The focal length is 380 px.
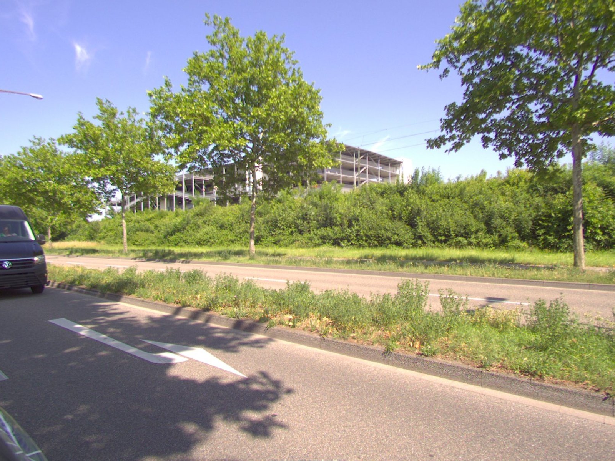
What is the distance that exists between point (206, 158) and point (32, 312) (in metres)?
16.5

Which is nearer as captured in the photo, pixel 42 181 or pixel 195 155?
pixel 195 155

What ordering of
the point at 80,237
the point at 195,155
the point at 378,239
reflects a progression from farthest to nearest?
the point at 80,237, the point at 378,239, the point at 195,155

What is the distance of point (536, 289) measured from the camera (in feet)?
31.7

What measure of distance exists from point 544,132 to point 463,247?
1080 cm

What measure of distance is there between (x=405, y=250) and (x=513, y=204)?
7.35 metres

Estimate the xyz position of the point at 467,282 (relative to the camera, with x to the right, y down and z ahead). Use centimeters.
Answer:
(465, 148, 1115)

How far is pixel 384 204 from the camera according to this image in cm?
3141

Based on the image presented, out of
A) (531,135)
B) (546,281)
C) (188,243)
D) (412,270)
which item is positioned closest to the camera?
(546,281)

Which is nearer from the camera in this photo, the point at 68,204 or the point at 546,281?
the point at 546,281

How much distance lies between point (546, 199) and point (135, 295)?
2491 cm

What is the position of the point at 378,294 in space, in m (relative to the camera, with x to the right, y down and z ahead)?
(1.77, 1.55, 9.61)

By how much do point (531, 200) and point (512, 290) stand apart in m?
15.8

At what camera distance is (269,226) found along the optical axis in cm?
3696

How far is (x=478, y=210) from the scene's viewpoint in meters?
25.1

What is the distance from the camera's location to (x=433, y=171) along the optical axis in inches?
1335

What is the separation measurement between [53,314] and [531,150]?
1585 centimetres

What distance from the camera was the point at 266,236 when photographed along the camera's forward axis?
120 ft

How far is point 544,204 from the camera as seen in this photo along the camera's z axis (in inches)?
889

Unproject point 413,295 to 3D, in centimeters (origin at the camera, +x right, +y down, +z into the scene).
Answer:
(254, 152, 918)

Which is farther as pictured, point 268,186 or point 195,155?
point 268,186

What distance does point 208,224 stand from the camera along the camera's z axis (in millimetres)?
49730

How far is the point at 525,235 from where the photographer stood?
22777 millimetres
